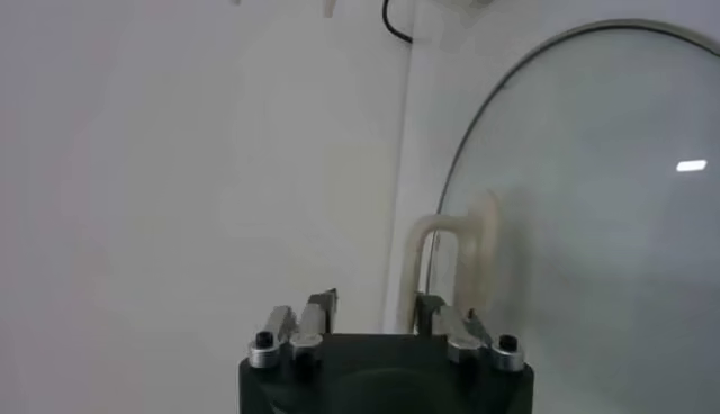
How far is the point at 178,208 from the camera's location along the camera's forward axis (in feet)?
1.656

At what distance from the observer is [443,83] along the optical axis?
14.89 inches

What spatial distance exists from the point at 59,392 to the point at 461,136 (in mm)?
601

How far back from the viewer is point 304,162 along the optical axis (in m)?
0.526

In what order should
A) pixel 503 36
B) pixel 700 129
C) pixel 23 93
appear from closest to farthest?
pixel 700 129 → pixel 503 36 → pixel 23 93

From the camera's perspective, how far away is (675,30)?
0.447 feet

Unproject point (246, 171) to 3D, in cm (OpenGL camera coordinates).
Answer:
(-16.0, 5.1, -51.6)

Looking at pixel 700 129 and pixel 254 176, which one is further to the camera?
pixel 254 176

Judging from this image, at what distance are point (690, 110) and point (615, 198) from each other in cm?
4.1

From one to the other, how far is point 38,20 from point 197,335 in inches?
18.00

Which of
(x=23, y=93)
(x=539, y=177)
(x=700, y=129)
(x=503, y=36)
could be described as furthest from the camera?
(x=23, y=93)

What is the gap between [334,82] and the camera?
1.740 feet

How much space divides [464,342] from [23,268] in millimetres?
584

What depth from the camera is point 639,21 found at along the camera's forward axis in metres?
0.152

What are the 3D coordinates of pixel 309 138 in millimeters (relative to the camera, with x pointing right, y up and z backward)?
(-74, 99, -527)

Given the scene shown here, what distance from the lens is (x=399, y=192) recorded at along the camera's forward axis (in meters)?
0.510

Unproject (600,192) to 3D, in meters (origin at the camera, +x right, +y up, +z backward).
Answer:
(0.107, 0.007, -0.164)

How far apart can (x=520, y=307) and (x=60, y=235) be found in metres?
0.561

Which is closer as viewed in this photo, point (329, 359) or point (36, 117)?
point (329, 359)

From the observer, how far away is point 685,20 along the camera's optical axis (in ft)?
0.439

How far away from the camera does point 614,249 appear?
154 mm

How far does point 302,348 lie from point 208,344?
1.422 feet

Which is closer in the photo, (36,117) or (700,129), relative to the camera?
(700,129)
